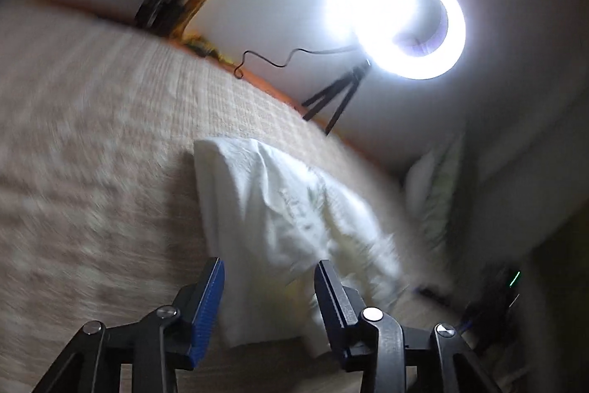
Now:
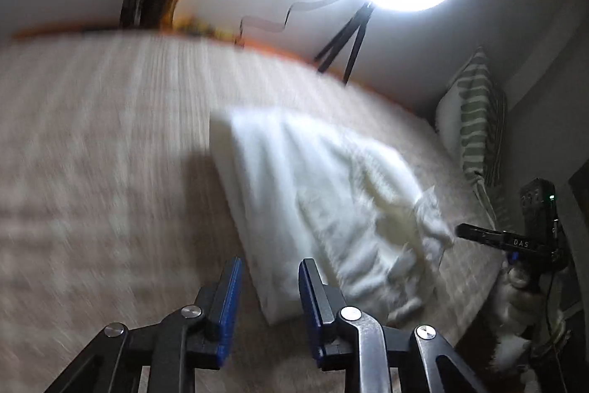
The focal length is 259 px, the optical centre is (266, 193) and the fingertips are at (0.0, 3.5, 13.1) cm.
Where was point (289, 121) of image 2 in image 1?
[271, 155]
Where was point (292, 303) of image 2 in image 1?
[254, 327]
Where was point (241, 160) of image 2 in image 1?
[222, 181]
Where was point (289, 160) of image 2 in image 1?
[267, 190]
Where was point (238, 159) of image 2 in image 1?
[220, 180]
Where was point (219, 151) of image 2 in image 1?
[202, 171]
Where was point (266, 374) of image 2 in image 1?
out of view
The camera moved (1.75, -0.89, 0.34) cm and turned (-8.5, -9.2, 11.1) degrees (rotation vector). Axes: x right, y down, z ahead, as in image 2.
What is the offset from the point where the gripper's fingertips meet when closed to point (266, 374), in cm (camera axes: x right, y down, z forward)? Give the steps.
In image 1: out of view, so can't triangulate
Depth ≈ 15.2 cm
Right of the camera ≈ 0.0 cm
Down from the camera ≈ 12.9 cm
From the fingertips = (right, down, depth) − fingertips = (0.0, 12.9, 15.2) − (0.0, 3.5, 13.1) = (0.0, 9.4, 2.1) cm
Between the fingers? no
